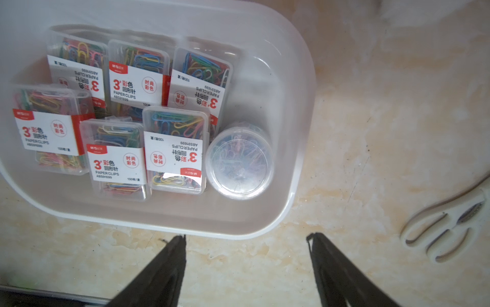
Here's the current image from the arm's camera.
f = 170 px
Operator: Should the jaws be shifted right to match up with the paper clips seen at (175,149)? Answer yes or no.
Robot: No.
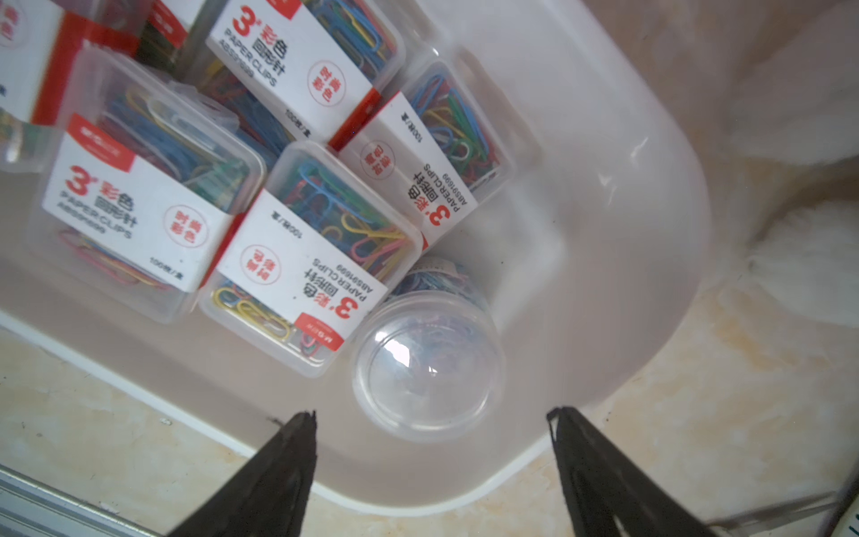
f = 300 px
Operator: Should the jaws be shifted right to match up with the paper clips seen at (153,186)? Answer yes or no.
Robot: No.
